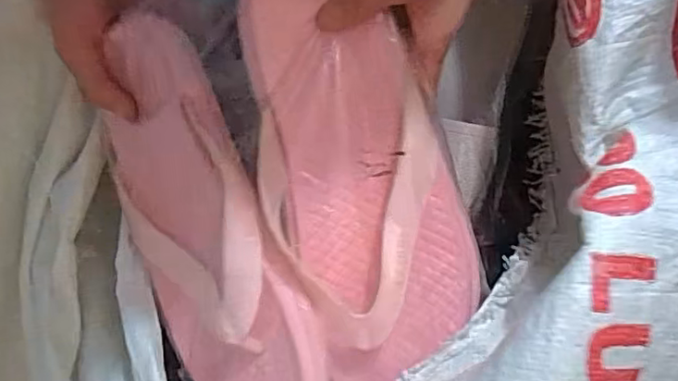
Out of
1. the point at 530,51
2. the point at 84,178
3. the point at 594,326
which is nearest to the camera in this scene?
the point at 594,326

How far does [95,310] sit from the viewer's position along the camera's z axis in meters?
0.410

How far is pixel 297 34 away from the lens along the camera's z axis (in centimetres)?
31.6

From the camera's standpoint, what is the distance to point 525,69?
1.462 ft

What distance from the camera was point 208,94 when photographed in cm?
35.6

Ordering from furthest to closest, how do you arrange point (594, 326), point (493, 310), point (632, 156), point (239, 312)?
point (493, 310)
point (239, 312)
point (632, 156)
point (594, 326)

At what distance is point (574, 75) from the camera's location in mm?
320

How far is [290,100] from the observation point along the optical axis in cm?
31.7

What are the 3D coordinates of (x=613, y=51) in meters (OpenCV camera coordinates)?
(0.142, -0.072, 0.304)

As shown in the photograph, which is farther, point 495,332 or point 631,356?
point 495,332

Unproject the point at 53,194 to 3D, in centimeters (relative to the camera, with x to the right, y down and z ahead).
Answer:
(-19.0, 0.3, 40.4)

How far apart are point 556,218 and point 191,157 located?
0.790 ft

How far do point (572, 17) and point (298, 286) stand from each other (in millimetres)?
207

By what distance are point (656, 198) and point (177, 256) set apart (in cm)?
26.1

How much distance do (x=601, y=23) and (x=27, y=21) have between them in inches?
13.69

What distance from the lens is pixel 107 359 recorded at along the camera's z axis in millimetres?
391

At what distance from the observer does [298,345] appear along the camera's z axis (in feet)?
1.031

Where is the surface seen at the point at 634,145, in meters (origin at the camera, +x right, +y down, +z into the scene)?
(0.145, -0.022, 0.289)

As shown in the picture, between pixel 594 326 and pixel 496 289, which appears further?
pixel 496 289

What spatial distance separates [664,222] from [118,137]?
31.6cm

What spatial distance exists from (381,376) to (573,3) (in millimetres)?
236

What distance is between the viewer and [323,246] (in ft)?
1.107

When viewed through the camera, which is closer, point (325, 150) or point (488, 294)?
point (325, 150)
